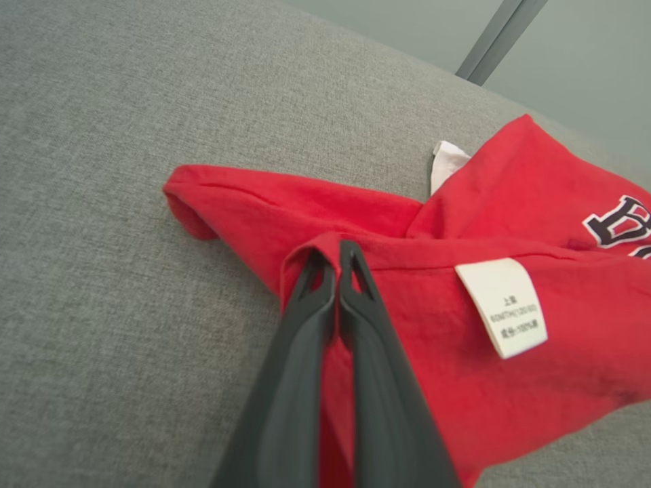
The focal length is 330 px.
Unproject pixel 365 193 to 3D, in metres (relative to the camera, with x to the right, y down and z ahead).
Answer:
(0.019, -0.024, 0.156)

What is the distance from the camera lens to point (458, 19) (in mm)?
577

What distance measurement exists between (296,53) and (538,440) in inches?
10.28

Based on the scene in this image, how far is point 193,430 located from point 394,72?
0.927 feet

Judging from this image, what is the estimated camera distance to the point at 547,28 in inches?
22.64

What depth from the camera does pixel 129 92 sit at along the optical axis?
0.158 meters

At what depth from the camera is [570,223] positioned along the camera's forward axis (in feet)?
0.602

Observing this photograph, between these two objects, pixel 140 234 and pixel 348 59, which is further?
pixel 348 59

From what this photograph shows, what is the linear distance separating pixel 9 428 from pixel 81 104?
130 mm

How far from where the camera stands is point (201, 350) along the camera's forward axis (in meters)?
0.111

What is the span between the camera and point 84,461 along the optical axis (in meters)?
0.088

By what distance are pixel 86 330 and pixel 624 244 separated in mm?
259

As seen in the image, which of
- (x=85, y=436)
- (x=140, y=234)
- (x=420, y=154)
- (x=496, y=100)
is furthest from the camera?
(x=496, y=100)

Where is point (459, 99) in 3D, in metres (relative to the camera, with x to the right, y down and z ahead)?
(0.118, -0.127, 0.285)

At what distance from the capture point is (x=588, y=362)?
13.7 centimetres

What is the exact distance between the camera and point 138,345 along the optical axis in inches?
4.15

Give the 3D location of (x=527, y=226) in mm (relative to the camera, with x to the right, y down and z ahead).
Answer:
(111, -9, 179)

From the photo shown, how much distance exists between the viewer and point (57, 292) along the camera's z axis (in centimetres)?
10.4

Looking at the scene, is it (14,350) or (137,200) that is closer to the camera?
(14,350)

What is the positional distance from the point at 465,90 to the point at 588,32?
0.507 m

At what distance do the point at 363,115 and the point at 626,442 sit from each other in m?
0.220

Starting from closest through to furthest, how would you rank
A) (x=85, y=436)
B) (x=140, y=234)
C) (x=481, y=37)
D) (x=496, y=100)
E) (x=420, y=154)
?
1. (x=85, y=436)
2. (x=140, y=234)
3. (x=420, y=154)
4. (x=496, y=100)
5. (x=481, y=37)

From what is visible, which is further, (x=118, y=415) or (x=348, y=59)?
(x=348, y=59)
